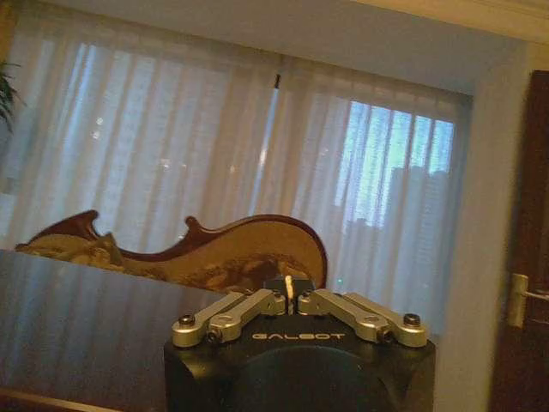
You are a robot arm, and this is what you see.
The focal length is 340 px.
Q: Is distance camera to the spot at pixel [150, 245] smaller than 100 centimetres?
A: Nope
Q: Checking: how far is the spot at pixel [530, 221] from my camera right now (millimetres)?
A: The depth is 1519 millimetres.
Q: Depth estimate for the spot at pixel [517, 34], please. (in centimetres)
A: It's 171.7 centimetres away.
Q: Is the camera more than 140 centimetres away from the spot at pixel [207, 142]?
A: Yep
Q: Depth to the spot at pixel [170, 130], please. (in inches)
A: 98.3 inches, roughly.
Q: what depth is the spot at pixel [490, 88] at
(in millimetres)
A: Approximately 1945 millimetres.
